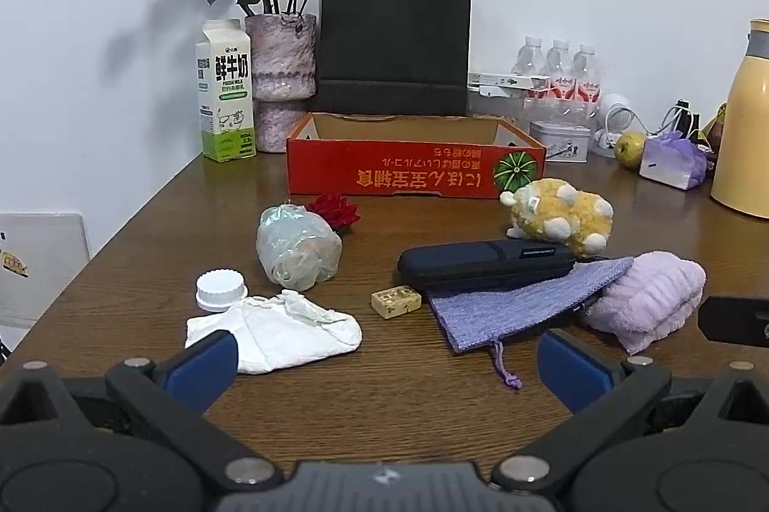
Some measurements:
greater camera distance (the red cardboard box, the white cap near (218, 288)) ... The red cardboard box
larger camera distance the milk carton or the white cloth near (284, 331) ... The milk carton
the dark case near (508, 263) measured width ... 3.8 cm
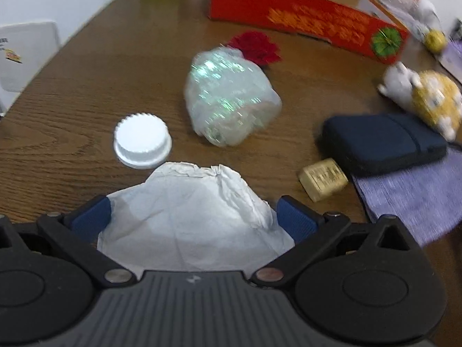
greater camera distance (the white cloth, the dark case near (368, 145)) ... The dark case
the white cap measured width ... 4.0 cm
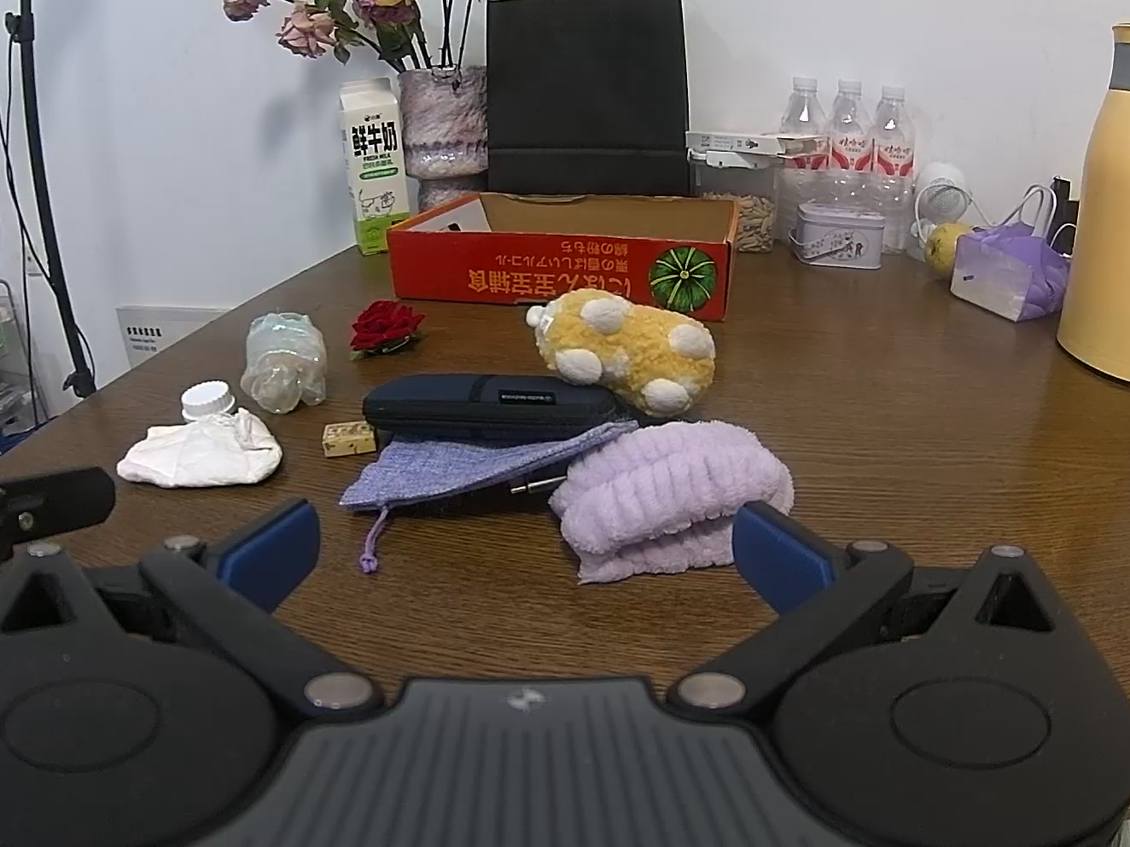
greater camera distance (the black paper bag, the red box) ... The black paper bag
